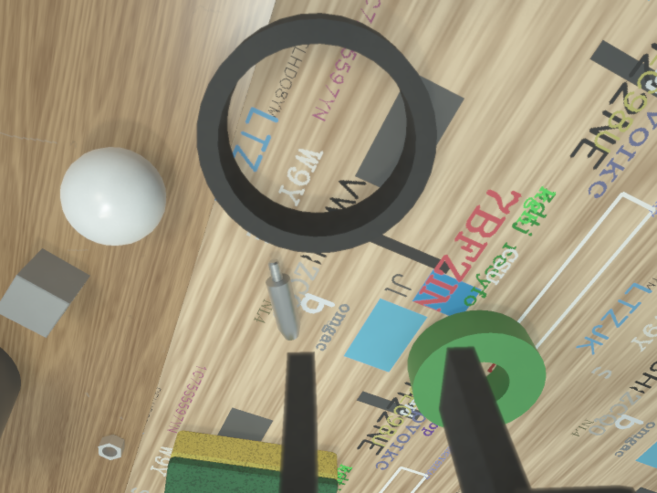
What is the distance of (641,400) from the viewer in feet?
0.990

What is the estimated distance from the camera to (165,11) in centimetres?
19.4

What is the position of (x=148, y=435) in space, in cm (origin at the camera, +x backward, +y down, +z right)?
(-30.8, 11.4, -10.9)

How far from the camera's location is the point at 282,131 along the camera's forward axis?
0.220m

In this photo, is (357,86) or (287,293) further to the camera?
(287,293)

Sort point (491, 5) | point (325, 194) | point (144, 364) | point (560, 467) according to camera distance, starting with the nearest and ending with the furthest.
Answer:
point (491, 5) < point (325, 194) < point (144, 364) < point (560, 467)

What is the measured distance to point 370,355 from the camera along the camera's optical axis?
281mm

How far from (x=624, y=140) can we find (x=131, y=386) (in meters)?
0.278

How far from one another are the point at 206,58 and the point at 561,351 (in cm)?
23.6

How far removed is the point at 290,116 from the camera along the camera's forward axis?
217 mm

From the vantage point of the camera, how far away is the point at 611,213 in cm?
24.2

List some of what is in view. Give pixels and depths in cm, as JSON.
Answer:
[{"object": "plug", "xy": [283, 301], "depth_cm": 24.8}, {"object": "cube", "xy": [42, 292], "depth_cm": 22.5}, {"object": "ball", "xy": [113, 196], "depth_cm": 19.0}, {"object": "nut", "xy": [111, 446], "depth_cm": 29.9}, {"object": "sponge", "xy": [234, 466], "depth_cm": 29.2}]

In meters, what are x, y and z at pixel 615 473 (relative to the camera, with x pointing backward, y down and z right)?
(-0.334, 0.148, 0.187)

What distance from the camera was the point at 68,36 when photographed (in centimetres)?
19.7

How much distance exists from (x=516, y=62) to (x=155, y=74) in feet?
0.480

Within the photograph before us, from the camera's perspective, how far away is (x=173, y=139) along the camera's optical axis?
21.8 cm

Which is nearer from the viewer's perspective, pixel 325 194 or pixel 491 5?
pixel 491 5

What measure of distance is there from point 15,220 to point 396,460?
0.835ft
